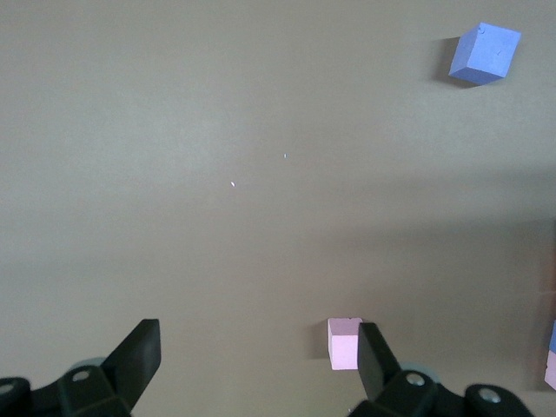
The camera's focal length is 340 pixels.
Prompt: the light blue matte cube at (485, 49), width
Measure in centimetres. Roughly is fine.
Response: 8cm

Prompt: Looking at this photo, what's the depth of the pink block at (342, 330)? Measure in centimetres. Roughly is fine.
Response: 57cm

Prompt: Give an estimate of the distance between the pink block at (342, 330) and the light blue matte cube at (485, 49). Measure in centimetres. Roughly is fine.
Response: 48cm

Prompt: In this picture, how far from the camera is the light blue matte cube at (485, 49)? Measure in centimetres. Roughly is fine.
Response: 48cm

